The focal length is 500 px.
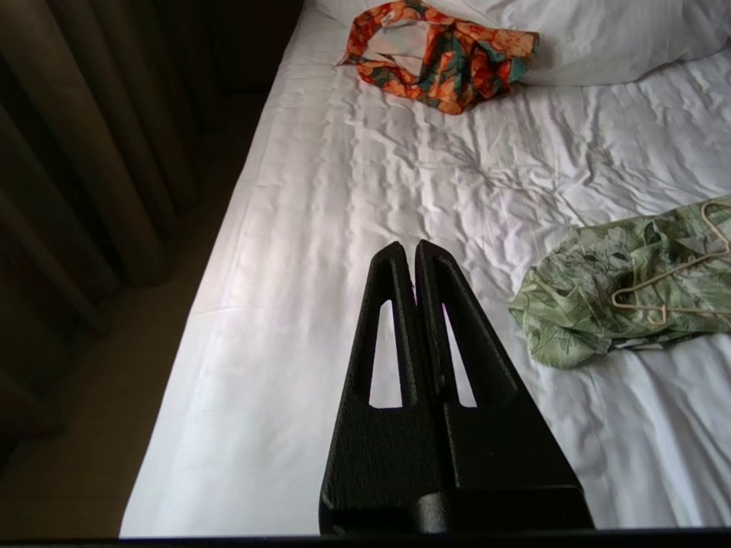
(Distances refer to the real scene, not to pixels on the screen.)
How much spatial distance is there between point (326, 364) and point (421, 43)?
777mm

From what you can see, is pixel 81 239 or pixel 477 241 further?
pixel 81 239

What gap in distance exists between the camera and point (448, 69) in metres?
1.026

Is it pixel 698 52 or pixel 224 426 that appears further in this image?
pixel 698 52

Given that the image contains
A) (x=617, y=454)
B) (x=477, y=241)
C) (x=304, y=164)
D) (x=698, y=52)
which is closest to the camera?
(x=617, y=454)

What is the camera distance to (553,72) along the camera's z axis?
3.510ft

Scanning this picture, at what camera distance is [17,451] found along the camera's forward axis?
1.207 m

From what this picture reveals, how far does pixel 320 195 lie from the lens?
0.878m

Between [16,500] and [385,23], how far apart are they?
1.419 metres

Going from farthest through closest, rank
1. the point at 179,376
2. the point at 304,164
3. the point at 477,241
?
the point at 304,164, the point at 477,241, the point at 179,376

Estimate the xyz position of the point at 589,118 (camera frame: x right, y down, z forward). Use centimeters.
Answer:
(46.4, -32.3, 101.1)

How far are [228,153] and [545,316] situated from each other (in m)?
1.682

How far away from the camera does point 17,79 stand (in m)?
0.886

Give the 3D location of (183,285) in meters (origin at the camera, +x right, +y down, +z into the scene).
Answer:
(-0.576, 0.037, 1.545)

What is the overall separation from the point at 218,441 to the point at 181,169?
1.267m

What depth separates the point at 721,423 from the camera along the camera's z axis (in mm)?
570

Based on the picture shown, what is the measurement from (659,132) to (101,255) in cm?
131.6

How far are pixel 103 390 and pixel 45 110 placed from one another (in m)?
0.739

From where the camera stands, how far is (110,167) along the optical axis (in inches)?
43.11

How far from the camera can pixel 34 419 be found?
1.194 metres

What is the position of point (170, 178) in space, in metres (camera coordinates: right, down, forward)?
(-0.649, -0.317, 1.620)

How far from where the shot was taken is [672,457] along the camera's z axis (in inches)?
21.51

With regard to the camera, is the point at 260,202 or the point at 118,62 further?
the point at 118,62
